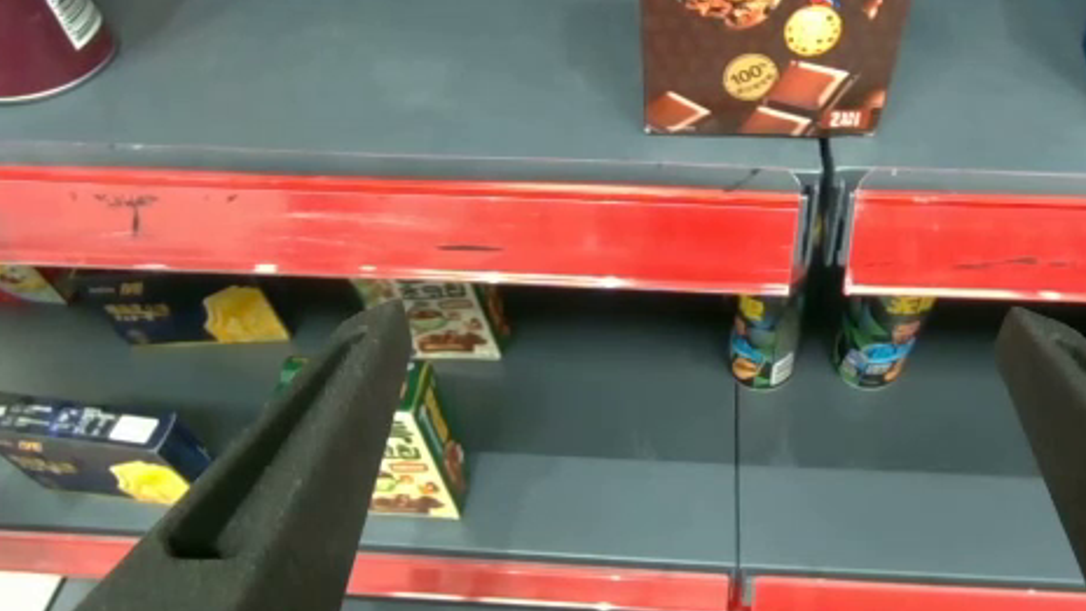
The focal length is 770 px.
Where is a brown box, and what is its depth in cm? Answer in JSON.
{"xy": [775, 5], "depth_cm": 27.2}
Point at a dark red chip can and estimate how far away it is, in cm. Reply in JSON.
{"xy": [10, 29], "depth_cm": 29.7}
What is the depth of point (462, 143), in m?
0.301
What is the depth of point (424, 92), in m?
0.316
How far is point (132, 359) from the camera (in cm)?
71.8
